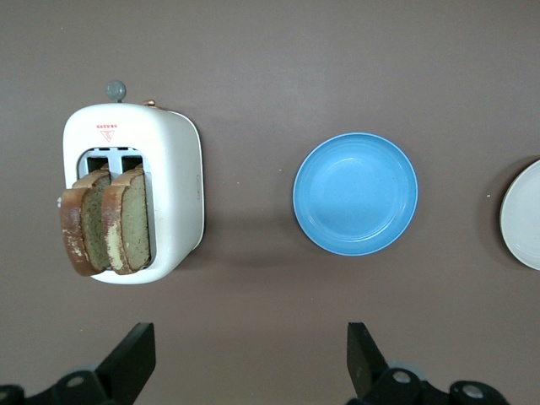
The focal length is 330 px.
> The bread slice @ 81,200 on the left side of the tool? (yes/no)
Yes
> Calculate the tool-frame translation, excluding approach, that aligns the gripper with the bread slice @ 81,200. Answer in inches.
Left: 7.2 inches; up: 2.1 inches
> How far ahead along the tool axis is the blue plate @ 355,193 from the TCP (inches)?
14.9 inches
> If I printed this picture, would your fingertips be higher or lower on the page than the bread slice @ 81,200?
Lower
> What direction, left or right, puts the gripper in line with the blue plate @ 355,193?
Right
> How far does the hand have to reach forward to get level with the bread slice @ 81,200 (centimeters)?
16.6 centimeters
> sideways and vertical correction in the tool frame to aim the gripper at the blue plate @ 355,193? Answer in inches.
Right: 5.7 inches; up: 1.9 inches
